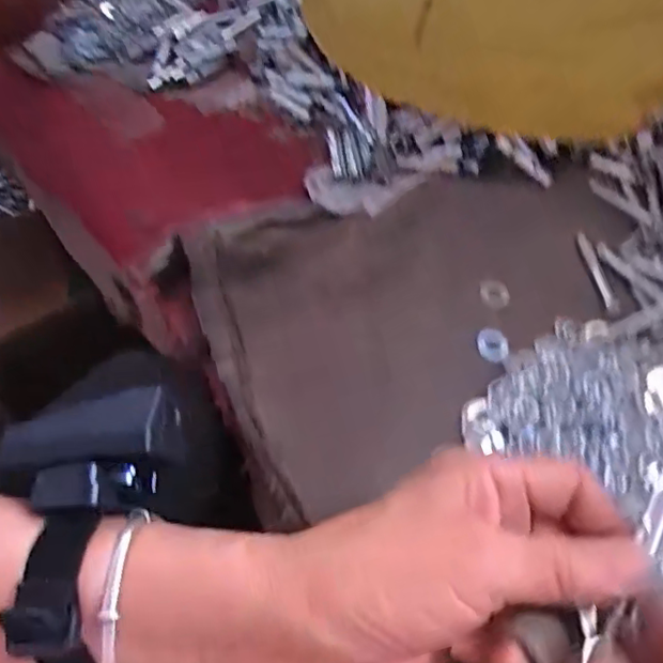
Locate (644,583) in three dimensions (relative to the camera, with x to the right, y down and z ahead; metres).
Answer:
(0.101, 0.081, 0.212)

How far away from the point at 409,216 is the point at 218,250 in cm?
12.4

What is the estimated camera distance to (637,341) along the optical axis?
34.3 centimetres

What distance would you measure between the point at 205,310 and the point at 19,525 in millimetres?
151

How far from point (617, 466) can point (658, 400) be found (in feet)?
0.127

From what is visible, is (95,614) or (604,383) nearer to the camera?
(95,614)

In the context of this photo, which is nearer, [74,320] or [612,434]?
[612,434]

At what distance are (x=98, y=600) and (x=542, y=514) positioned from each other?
16.0 centimetres

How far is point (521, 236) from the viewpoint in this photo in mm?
413

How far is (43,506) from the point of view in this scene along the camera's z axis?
0.250 m

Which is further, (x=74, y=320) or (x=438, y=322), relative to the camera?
(x=74, y=320)

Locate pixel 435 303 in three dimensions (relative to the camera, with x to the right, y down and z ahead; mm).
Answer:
(60, -16, 380)

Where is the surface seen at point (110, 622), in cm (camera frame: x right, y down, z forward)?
(-7.6, 10.0, 22.6)

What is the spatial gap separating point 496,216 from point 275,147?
0.198 m

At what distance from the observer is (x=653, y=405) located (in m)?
0.306

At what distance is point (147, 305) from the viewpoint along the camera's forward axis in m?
0.426

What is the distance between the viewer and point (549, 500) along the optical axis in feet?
0.775

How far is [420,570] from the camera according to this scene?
0.651 feet

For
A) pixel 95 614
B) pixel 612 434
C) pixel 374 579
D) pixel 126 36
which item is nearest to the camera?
pixel 374 579

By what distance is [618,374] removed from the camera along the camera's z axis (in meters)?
0.320

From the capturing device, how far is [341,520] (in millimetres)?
225

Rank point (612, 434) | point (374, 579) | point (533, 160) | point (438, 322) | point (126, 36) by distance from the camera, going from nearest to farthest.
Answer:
point (374, 579) → point (612, 434) → point (438, 322) → point (533, 160) → point (126, 36)

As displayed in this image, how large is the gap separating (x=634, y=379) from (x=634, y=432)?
0.095ft
